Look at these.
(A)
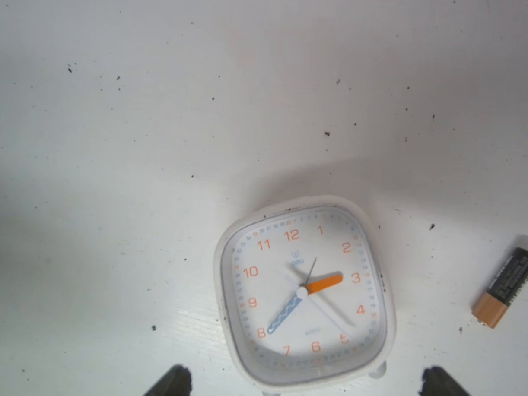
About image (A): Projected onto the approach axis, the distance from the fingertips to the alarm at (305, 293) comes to 0.058 meters.
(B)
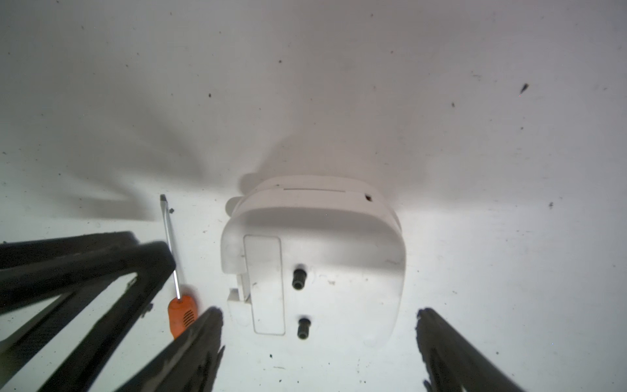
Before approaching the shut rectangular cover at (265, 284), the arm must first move 0.026 meters left and 0.001 meters up.
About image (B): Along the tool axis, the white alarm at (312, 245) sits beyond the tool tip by 0.018 meters.
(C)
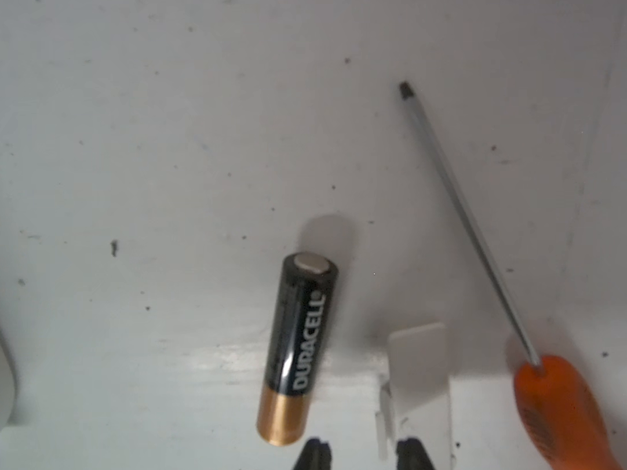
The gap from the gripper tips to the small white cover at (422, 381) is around 0.030 meters.
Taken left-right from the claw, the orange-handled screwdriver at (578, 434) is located 0.054 meters right.
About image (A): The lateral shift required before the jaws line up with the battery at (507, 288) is 0.121 meters right.
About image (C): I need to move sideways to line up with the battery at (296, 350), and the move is 0.015 meters left.
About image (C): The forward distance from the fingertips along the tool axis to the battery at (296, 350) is 0.013 meters.
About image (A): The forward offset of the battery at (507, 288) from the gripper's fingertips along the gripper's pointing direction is 0.074 meters.
